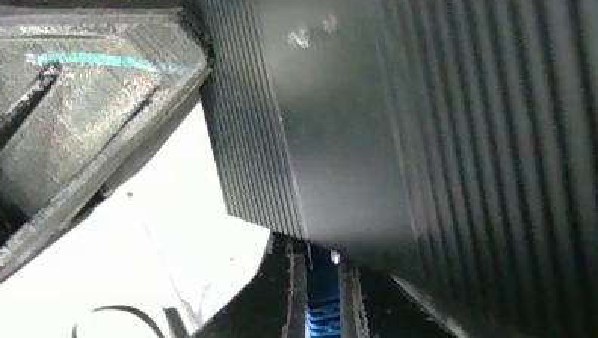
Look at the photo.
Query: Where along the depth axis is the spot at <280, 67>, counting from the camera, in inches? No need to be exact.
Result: Approx. 4 in
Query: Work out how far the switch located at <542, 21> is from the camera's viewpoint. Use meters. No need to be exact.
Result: Approx. 0.06 m
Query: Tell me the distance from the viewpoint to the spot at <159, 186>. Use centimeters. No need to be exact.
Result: Approx. 48 cm
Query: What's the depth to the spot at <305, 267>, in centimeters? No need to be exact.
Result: Approx. 11 cm
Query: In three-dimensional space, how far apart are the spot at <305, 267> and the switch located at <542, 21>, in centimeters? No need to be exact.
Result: Approx. 7 cm
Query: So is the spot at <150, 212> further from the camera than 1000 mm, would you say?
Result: No
